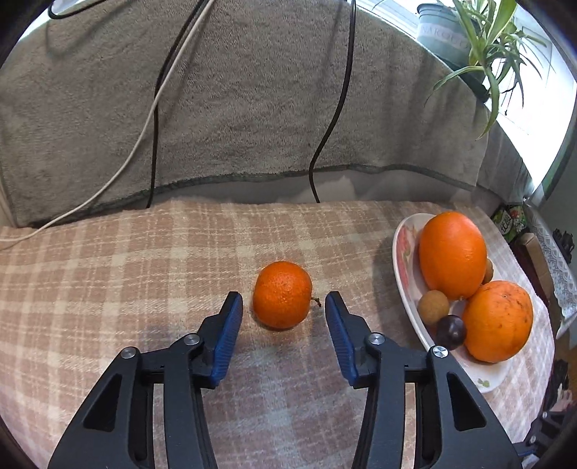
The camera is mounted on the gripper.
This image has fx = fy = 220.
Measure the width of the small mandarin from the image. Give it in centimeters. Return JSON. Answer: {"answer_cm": 3.2}
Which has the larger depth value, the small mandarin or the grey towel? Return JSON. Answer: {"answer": "grey towel"}
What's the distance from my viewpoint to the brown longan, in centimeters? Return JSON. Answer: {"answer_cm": 12.3}
